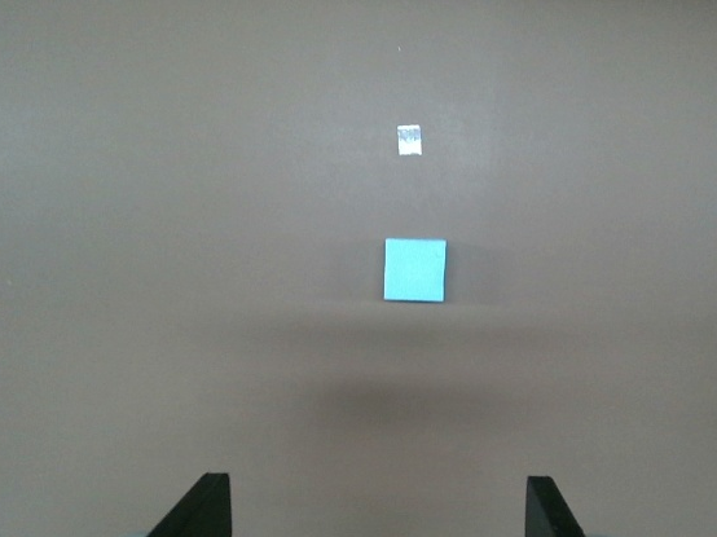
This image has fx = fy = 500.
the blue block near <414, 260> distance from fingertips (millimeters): 352
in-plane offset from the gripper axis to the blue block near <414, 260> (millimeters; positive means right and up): [13, 67]
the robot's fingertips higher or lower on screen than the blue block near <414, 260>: lower
